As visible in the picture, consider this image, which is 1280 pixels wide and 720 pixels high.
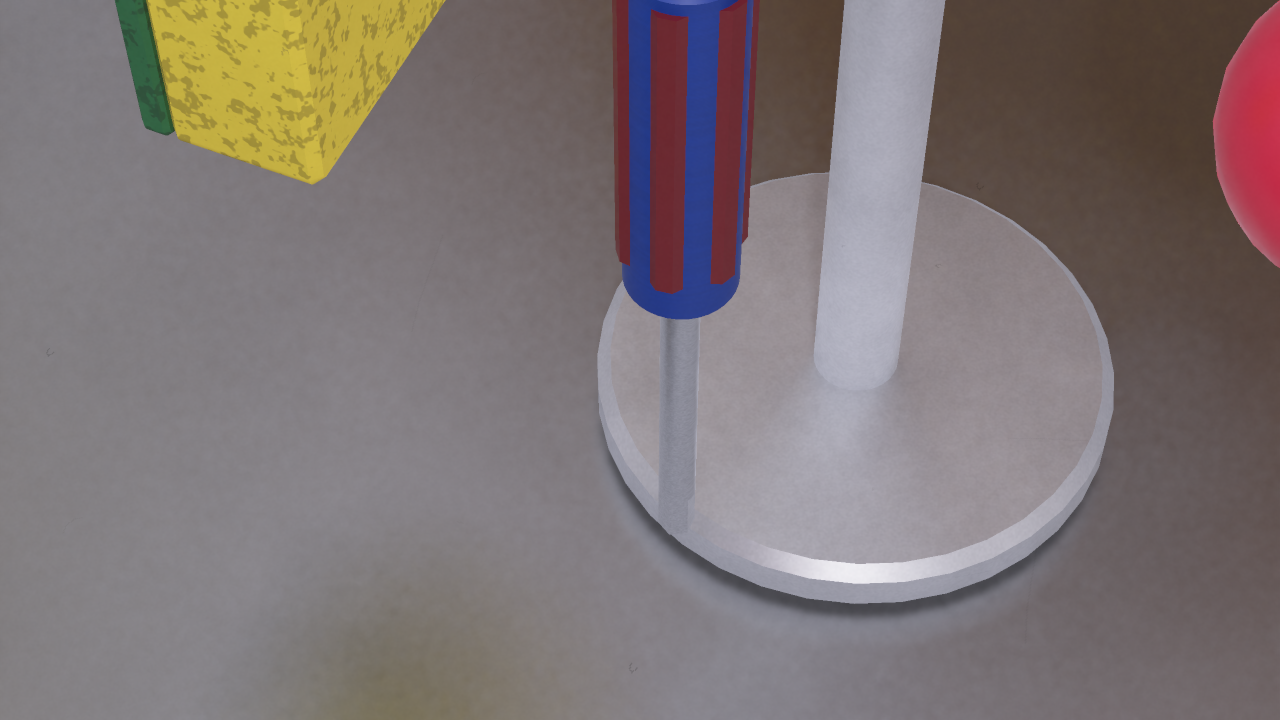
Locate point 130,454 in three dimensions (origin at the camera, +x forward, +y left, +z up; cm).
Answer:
(57.1, 11.5, -2.1)

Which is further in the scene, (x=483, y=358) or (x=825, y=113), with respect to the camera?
(x=825, y=113)

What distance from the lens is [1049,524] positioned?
1.798 feet

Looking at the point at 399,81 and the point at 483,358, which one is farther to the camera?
the point at 399,81

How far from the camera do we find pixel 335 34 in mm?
445

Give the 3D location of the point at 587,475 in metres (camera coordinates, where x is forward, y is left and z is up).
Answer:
(0.567, 0.012, -0.026)

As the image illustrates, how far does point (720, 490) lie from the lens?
1.798 ft

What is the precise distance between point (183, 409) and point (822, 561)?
5.99 inches

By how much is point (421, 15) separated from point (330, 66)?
3.8cm

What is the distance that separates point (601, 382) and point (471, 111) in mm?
100

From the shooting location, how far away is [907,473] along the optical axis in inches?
21.68

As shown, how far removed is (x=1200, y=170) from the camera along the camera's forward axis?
0.623 m

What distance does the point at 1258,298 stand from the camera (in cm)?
59.8

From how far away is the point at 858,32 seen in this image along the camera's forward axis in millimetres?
479

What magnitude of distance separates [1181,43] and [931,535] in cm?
17.8

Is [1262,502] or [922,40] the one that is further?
[1262,502]

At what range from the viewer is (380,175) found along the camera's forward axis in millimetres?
622
